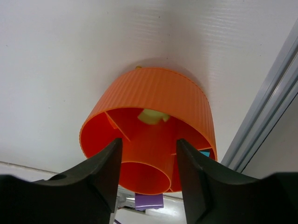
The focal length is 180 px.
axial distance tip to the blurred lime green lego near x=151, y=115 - 5 cm
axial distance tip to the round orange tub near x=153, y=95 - 4 cm
